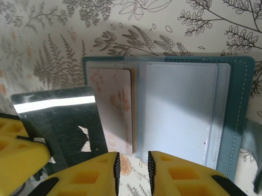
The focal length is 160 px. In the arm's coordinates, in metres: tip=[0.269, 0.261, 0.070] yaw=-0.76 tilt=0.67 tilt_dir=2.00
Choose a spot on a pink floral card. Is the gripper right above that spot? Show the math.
Pink floral card: at (112, 110)
Where the gripper would land: (168, 130)
Offset right in the picture: about -0.057 m
Offset up in the picture: about 0.009 m
Picture right, in the arm's axes = (cos(yaw), sin(yaw)) = (cos(-0.76), sin(-0.76)) = (0.725, -0.689)
Picture up, in the arm's axes = (-sin(yaw), cos(yaw)) = (0.689, 0.725)
Move = offset right * picture right + offset up * picture up = -0.057 * (0.725, -0.689) + 0.009 * (0.689, 0.725) = (-0.035, 0.046) m
Goal = tip + move = (0.269, 0.261) + (-0.035, 0.046) = (0.234, 0.307) m
Length of the move = sqrt((-0.035)^2 + 0.046^2) = 0.058 m
Lined up (within 0.02 m)? 0.058 >= 0.02, so no
